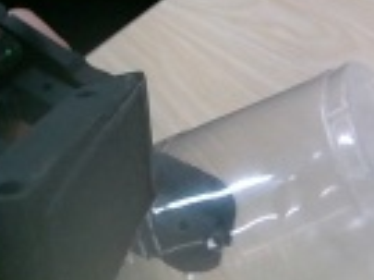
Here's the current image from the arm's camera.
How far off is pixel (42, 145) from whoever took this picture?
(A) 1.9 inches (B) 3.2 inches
B
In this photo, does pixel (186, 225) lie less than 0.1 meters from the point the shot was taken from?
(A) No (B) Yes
A
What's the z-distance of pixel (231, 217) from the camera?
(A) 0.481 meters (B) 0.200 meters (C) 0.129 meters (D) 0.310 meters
B
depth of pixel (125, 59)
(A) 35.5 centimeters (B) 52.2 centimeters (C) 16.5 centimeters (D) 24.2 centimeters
B
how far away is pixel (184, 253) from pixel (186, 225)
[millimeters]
8 millimeters
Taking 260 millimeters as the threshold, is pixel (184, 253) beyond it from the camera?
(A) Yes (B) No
B
